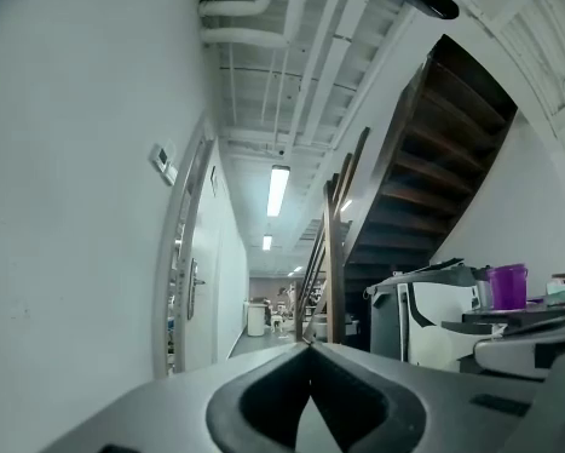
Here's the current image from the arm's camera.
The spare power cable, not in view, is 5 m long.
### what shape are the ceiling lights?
long and rectangular

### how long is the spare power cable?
5 m

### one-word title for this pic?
Hallway

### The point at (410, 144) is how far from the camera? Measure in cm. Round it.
123 centimeters

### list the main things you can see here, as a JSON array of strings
["staircase", "door", "ceiling lights", "pipes", "purple bucket", "wooden railing", "gripper"]

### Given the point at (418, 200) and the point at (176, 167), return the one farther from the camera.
the point at (418, 200)

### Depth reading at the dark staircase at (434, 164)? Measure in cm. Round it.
133 centimeters

